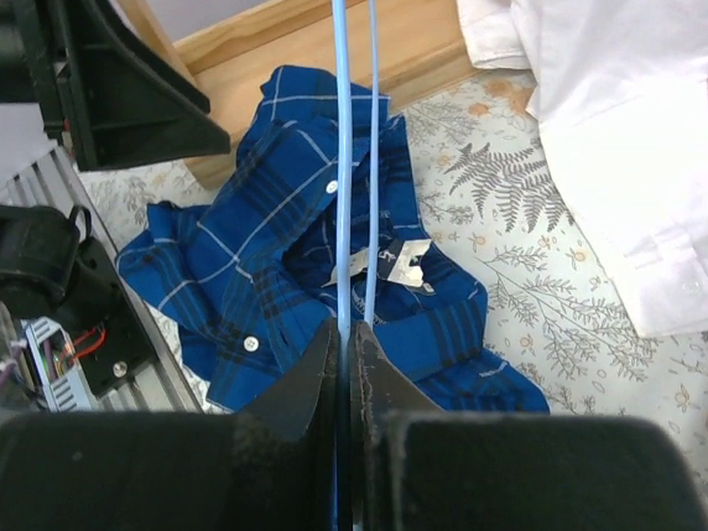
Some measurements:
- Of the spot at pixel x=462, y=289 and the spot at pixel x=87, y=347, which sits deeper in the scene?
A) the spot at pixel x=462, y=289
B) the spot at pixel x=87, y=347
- B) the spot at pixel x=87, y=347
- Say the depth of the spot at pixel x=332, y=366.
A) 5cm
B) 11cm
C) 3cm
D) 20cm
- B) 11cm
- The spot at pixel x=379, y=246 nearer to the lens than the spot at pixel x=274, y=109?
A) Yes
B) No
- A) Yes
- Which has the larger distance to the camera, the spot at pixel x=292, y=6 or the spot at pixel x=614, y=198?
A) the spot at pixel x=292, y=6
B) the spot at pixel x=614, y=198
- A) the spot at pixel x=292, y=6
